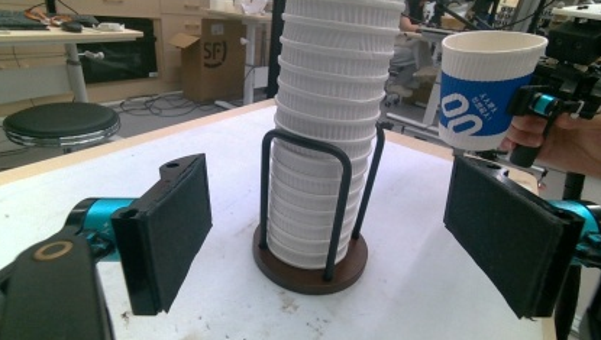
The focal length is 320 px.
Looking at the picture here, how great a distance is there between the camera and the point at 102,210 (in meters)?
0.08

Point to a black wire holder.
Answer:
(341, 206)

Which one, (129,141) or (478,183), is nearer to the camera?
(478,183)

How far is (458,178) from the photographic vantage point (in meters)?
0.10

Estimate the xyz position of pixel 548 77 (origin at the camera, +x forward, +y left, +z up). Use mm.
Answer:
(302, -240, 90)

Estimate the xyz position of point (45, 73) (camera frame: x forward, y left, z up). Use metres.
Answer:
(1.552, 1.272, 0.484)

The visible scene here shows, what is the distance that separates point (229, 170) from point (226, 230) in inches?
5.00

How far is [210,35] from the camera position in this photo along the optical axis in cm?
239.2

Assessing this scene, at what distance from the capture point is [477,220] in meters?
0.09

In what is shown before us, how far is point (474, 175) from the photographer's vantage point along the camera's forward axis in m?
0.09

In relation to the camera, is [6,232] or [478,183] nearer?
[478,183]

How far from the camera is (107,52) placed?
2.29m

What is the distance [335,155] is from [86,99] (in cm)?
194.9

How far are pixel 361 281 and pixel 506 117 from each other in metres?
0.19

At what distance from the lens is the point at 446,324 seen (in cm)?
24.5

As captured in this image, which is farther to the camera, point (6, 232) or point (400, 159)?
point (400, 159)

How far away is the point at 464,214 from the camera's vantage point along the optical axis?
0.09 m

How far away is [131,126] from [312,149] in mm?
2167
